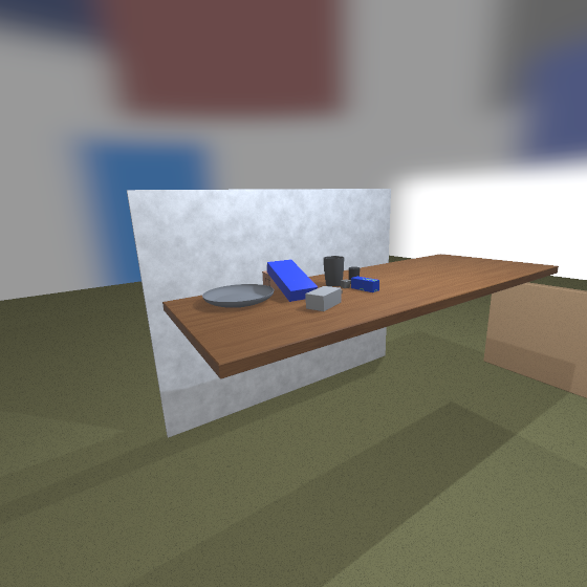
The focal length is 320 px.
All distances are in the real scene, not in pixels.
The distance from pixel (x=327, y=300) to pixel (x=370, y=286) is 216 mm.
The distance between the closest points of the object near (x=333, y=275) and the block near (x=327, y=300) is 155 mm.
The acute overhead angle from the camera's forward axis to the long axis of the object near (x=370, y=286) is 39 deg.
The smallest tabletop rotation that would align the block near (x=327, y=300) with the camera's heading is 36 deg.
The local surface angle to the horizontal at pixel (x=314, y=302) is 90 deg.
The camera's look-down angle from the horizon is 15 deg.
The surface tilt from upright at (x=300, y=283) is 71 deg.
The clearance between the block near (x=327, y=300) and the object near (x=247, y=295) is 116 mm.
